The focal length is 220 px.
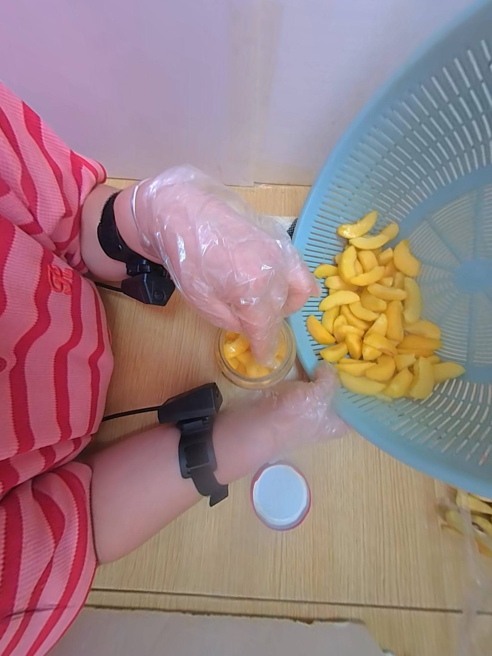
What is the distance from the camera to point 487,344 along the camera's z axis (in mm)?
218

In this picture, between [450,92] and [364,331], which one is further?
[364,331]

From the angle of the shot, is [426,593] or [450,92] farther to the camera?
[426,593]

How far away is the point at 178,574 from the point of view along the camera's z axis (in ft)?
0.852

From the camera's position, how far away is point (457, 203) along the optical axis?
0.236m

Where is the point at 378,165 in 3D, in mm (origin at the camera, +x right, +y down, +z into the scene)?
(146, -179, 242)

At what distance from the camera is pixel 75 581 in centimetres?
18.1

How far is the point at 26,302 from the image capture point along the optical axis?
17.8cm

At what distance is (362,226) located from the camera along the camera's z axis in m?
0.284

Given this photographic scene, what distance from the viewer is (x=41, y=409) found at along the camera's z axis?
0.614 feet

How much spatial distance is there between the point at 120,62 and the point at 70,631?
764 mm

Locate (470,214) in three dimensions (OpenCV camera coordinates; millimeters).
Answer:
(234, -118, 228)

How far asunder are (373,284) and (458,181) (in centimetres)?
12.7

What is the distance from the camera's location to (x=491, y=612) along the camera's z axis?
0.246 meters

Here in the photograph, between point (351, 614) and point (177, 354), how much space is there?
367mm

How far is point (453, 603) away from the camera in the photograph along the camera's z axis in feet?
0.830

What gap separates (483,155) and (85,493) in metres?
0.503

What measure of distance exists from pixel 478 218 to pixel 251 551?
45.3 cm

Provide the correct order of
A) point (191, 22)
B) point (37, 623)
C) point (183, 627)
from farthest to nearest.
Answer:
point (191, 22)
point (183, 627)
point (37, 623)

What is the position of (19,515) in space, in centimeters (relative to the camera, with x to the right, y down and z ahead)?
(-17.0, 14.1, 16.5)

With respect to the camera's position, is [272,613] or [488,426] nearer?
[488,426]

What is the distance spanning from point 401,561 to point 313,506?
4.66 inches

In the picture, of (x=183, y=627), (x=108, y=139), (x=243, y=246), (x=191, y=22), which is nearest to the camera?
(x=243, y=246)
